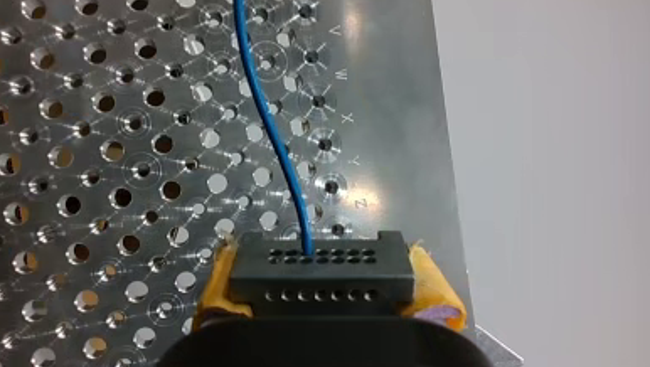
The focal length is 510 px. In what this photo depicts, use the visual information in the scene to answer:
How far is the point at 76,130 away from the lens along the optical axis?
0.21m

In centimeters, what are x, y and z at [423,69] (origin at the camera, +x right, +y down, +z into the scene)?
(4.7, -5.4, 24.4)

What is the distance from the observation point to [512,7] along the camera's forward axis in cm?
25.9

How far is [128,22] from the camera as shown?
0.694 ft

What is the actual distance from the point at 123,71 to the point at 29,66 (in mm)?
36

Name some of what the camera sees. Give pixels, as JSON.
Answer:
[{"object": "blue cable", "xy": [270, 118]}, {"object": "black connector", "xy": [322, 270]}]

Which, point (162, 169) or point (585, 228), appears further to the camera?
point (585, 228)

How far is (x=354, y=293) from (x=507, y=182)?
0.18m

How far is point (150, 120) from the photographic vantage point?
214 millimetres

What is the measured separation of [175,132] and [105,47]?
0.04 meters

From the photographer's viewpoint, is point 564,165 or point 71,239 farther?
point 564,165

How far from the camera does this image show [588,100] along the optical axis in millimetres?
272

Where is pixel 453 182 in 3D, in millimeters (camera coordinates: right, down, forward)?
(62, 0, 248)

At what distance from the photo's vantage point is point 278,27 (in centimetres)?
22.7

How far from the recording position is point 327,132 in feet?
0.76

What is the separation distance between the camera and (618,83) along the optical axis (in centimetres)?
27.5

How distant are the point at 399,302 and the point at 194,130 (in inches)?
5.56
